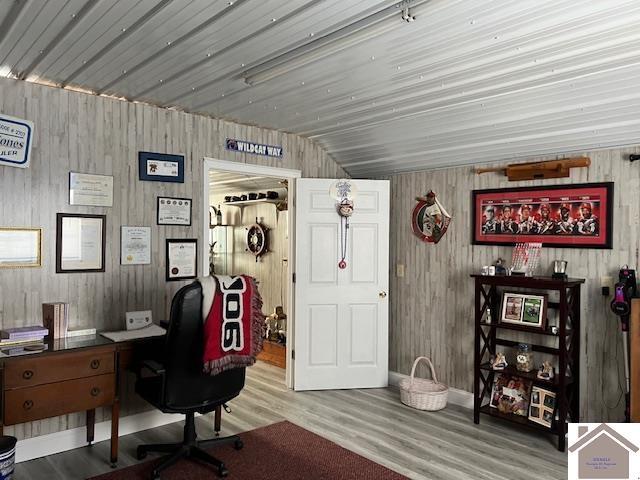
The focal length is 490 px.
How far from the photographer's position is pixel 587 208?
3.68 meters

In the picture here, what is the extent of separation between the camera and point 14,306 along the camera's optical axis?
324 cm

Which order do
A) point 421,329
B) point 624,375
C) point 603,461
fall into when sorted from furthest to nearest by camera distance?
point 421,329, point 624,375, point 603,461

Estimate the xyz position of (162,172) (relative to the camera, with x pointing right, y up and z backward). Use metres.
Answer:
(-1.26, 0.54, -3.95)

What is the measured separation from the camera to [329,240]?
15.8 ft

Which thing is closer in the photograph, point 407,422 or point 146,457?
point 146,457

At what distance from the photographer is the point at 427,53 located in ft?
8.76

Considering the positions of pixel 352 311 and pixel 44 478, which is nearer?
pixel 44 478

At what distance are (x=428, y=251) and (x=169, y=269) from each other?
7.93ft

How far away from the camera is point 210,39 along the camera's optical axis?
2.60m

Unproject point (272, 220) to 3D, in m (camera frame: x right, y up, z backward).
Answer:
(-0.60, 0.25, -6.20)

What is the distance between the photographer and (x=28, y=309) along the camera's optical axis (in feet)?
10.8

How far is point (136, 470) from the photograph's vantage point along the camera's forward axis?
3098 millimetres

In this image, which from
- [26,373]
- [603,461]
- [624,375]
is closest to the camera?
[603,461]

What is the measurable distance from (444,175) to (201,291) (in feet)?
8.94

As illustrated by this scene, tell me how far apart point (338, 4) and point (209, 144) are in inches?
90.2

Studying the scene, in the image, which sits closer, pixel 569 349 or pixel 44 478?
pixel 44 478

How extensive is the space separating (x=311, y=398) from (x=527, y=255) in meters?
2.28

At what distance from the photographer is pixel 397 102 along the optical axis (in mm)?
3510

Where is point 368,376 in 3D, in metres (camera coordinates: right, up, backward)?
(0.48, -1.35, -4.87)

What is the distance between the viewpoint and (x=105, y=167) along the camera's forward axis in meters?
3.65

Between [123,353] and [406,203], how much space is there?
9.91 feet

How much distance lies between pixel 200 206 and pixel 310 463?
222 centimetres
